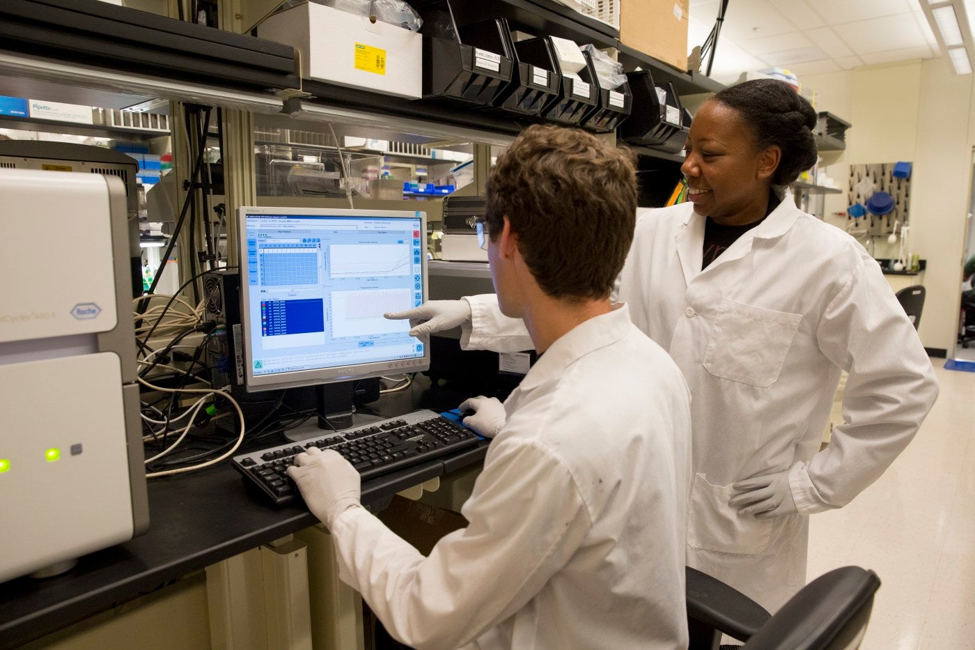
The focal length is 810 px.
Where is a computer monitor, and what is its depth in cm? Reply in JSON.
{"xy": [329, 299], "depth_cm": 153.0}
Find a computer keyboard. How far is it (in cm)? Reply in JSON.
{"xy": [359, 451], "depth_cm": 134.9}
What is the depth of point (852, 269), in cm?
141.9
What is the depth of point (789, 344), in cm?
146.0
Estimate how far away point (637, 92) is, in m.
2.141
